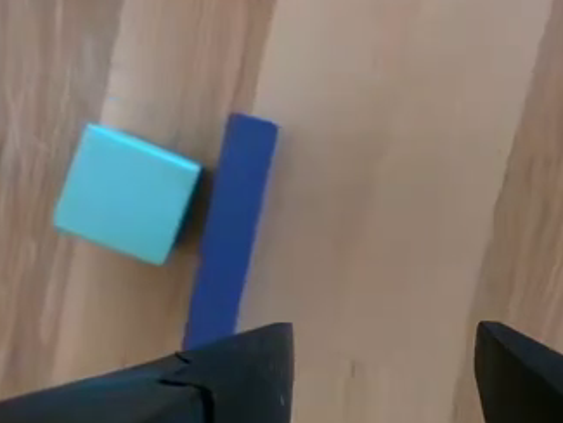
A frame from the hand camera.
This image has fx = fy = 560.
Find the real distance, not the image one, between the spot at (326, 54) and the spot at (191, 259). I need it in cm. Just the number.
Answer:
7.9
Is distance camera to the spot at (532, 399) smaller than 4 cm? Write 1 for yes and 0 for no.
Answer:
0
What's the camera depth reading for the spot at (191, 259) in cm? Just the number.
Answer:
18.6
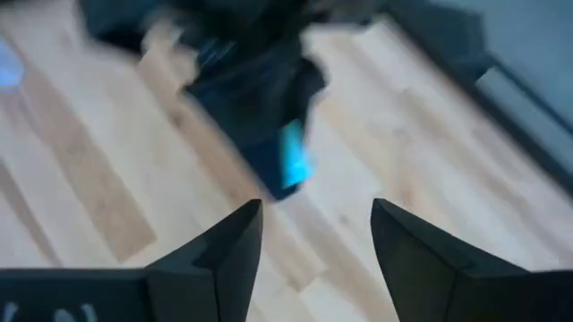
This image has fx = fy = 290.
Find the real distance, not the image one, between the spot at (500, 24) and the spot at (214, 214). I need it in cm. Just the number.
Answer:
238.5
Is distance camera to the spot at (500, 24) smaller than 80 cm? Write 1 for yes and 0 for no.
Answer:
0
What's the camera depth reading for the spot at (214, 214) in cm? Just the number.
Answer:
34.1
